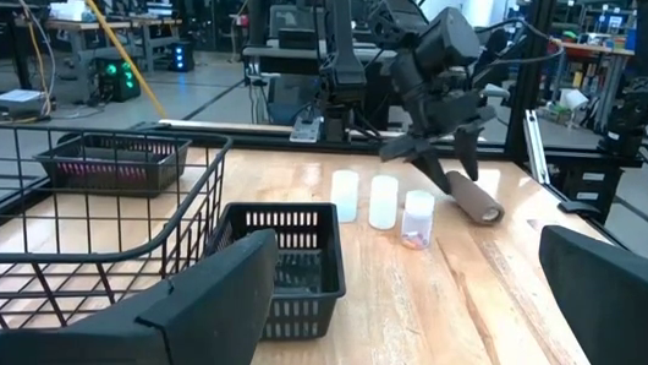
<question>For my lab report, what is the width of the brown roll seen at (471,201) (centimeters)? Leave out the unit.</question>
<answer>4.0</answer>
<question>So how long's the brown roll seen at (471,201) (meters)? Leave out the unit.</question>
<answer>0.099</answer>
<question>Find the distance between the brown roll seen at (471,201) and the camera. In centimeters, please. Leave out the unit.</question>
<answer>53.5</answer>
